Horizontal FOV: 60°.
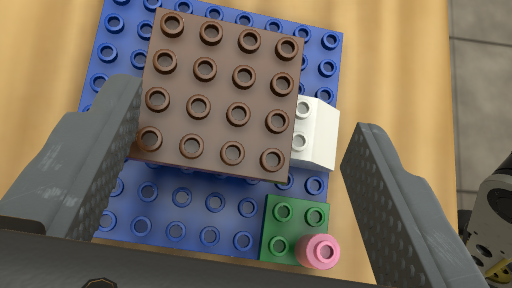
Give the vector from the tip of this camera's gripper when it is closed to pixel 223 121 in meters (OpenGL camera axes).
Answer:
(-0.010, 0.003, -0.025)

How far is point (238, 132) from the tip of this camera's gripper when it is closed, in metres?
0.025

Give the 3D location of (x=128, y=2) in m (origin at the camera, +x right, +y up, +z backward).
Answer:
(-0.065, 0.072, -0.226)

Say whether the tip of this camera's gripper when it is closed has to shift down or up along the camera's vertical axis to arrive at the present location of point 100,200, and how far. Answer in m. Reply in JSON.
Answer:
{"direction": "down", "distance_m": 0.020}

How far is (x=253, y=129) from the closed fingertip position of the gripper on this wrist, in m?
0.026

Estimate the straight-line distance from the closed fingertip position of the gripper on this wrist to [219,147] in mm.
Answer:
26

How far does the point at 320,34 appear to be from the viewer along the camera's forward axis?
0.799 ft

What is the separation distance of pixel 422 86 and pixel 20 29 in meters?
0.218

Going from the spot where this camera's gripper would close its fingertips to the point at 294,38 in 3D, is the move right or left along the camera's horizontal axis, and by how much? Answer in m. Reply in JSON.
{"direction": "right", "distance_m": 0.019}

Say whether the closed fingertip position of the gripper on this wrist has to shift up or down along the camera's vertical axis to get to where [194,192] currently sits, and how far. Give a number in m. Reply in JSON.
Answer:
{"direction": "down", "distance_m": 0.030}

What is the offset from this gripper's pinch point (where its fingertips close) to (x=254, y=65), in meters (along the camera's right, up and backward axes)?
(0.002, 0.026, -0.032)

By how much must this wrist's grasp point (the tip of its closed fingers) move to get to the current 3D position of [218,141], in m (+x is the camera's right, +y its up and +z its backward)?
(-0.012, -0.005, -0.023)

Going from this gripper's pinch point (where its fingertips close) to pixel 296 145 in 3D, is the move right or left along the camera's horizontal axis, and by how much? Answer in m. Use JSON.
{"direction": "right", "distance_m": 0.022}

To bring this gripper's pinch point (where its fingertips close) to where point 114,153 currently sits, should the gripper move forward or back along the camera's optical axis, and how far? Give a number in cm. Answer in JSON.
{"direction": "back", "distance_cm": 3.7}

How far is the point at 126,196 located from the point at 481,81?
114.8 centimetres

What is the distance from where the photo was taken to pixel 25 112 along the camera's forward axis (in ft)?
0.700

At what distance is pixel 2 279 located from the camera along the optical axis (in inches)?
2.18

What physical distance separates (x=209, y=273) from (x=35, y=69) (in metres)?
0.193

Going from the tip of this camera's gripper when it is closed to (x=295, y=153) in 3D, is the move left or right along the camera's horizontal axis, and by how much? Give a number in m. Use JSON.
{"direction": "right", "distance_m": 0.021}

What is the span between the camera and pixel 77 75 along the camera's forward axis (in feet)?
0.726
